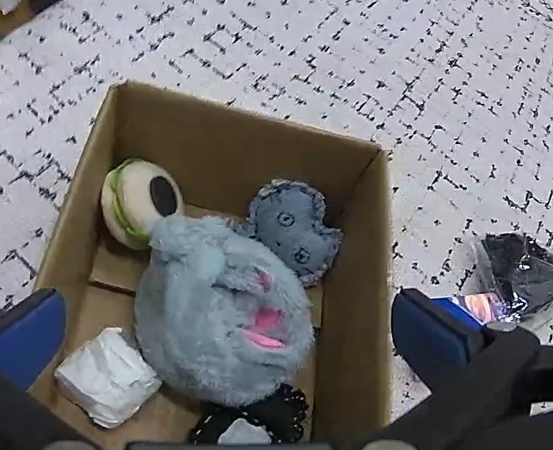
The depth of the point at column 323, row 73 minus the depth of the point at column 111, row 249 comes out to 13 cm.
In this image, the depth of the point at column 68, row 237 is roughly 25 cm.
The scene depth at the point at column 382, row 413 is 23 cm.
